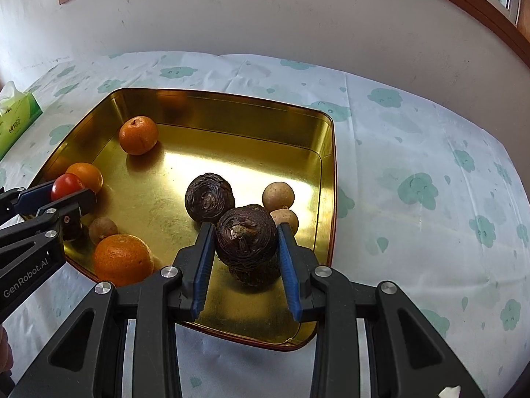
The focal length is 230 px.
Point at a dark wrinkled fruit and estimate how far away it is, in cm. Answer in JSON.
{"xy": [208, 194], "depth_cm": 15.8}
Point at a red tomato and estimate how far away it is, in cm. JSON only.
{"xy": [66, 184], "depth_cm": 13.2}
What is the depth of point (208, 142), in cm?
22.6
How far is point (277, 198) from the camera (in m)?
0.158
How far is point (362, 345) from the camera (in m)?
0.104
